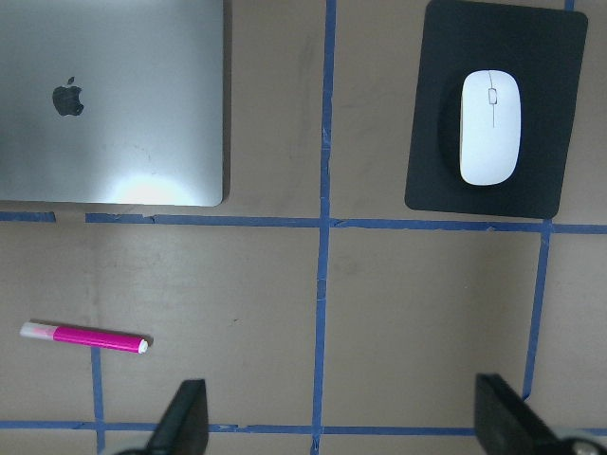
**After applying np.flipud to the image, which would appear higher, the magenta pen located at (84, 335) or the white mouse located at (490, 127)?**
the magenta pen

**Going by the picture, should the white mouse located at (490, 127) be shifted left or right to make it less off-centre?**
left

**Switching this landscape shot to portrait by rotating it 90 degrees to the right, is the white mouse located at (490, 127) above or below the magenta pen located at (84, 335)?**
below

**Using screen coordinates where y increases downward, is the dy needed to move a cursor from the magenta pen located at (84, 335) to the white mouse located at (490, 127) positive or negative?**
negative

